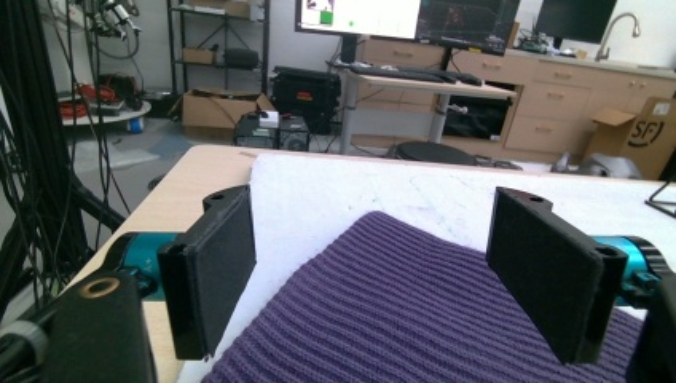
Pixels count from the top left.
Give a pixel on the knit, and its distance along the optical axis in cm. (415,311), 18 centimeters
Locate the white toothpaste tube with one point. I can't see the white toothpaste tube here.
